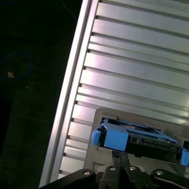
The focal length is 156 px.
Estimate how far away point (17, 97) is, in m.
1.18
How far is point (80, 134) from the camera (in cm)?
34.7
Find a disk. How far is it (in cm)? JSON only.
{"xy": [141, 139], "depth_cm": 19.2}
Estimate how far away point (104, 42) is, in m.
0.35
